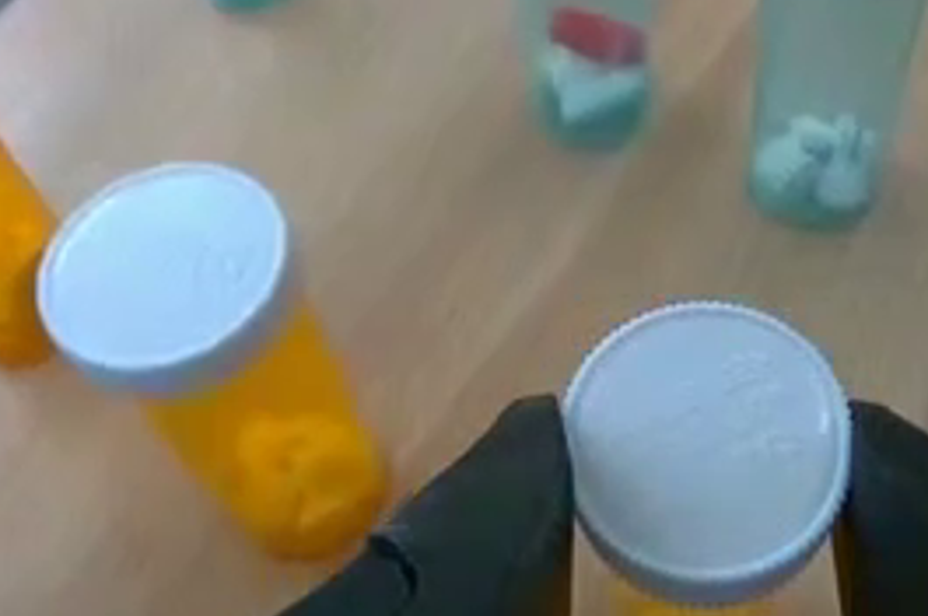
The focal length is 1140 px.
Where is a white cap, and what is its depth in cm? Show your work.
Location: (705, 411)
Edges: (690, 306), (733, 604)
Span in the image = sqrt((733 - 690)^2 + (604 - 306)^2) = 301 px
Actual span: about 2.6 cm
Depth = focal length * actual span / span in the image = 1140 * 2.6 / 301 = 9.8 cm
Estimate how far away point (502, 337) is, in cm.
18.1
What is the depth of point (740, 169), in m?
0.198
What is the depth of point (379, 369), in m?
0.179
